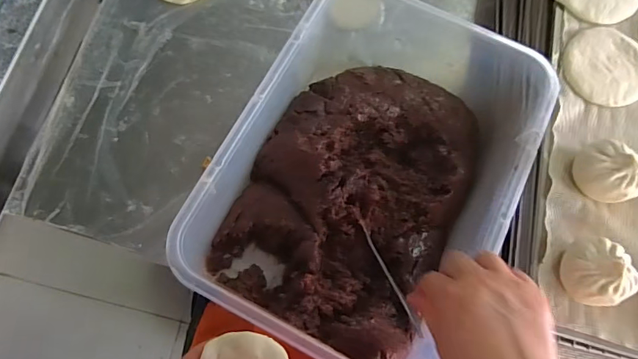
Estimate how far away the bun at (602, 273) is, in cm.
38.5
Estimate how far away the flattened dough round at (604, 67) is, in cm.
46.5
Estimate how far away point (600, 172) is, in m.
0.394
